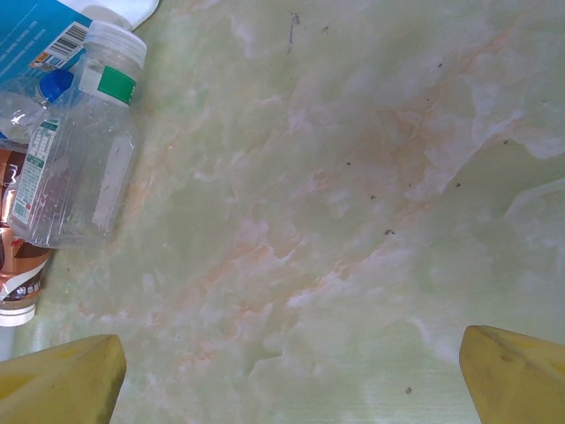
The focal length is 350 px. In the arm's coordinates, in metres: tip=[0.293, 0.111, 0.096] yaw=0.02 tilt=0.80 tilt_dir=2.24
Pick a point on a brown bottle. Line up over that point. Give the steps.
Brown bottle: at (22, 260)
Where the gripper would land: (384, 313)
Offset right in the image ≈ -0.295 m
Offset up in the image ≈ 0.035 m
Image right, in the arm's axes = (cos(yaw), sin(yaw)) = (cos(0.02), sin(0.02)) = (1.000, 0.020)
Image up, in the arm's axes = (-sin(yaw), cos(yaw)) = (-0.020, 1.000)
Move = offset right × image right + offset up × image up = -0.295 × (1.000, 0.020) + 0.035 × (-0.020, 1.000) = (-0.296, 0.029) m
Goal = tip + move = (0.293, 0.111) + (-0.296, 0.029) = (-0.003, 0.140) m
Distance to move = √((-0.296)² + 0.029²) = 0.297 m
Lined up before the move (within 0.02 m)? 0.297 ≥ 0.02, so no
